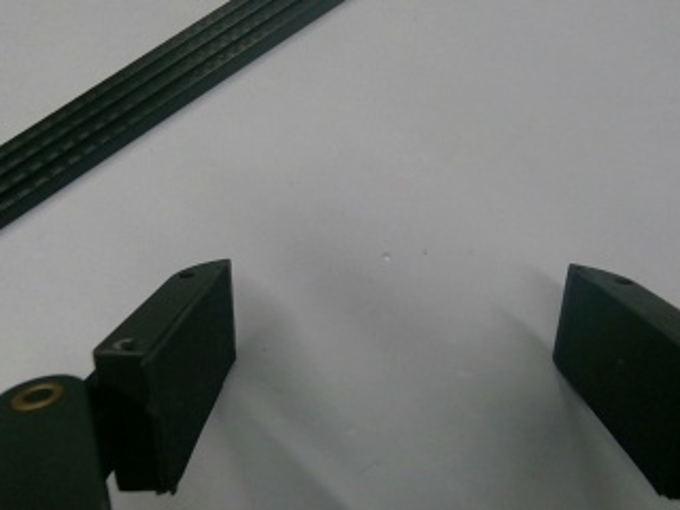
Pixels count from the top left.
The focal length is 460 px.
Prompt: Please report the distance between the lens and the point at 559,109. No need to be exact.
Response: Maybe 144 mm.

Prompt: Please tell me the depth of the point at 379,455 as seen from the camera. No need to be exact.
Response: I'd estimate 97 mm.

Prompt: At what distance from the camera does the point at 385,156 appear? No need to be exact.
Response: Around 134 mm.

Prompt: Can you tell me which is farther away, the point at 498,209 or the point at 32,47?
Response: The point at 32,47 is deeper.

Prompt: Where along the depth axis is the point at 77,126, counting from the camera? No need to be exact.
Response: Roughly 135 mm from the viewpoint.

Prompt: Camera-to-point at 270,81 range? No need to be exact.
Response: Around 149 mm.

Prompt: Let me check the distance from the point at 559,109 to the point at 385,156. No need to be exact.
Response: Looks like 60 mm.

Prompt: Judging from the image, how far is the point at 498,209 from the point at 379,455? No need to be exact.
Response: Just about 71 mm.

